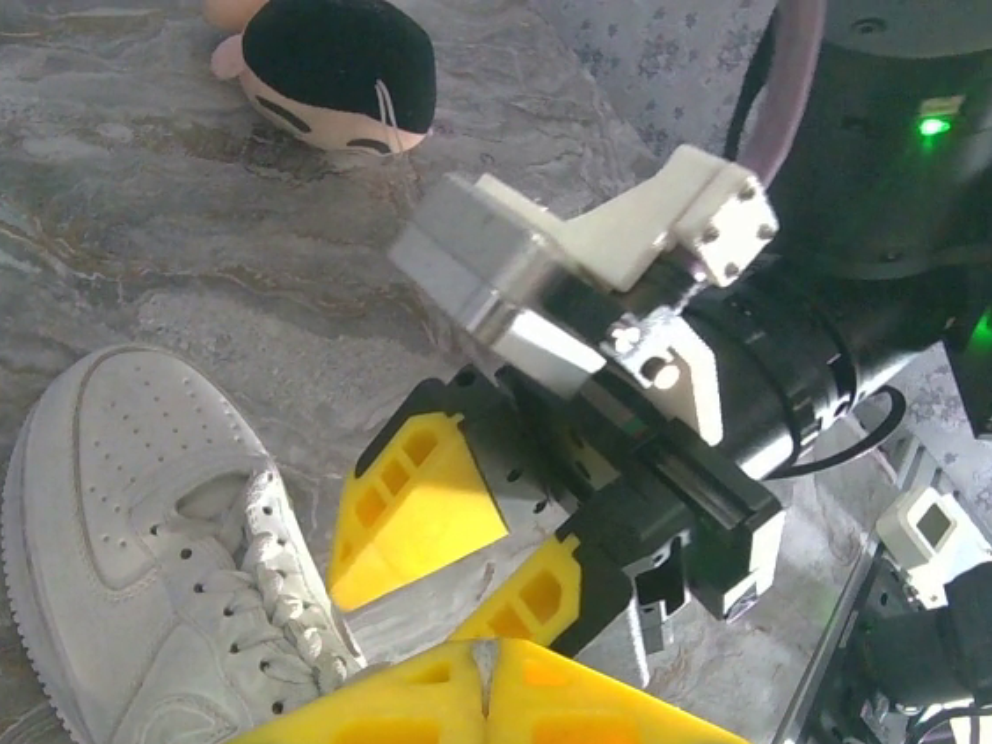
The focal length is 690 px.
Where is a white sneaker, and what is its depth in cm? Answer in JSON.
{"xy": [178, 623], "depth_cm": 22.5}
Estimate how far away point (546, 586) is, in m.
0.164
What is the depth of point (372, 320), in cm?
40.7
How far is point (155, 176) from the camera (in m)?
0.371
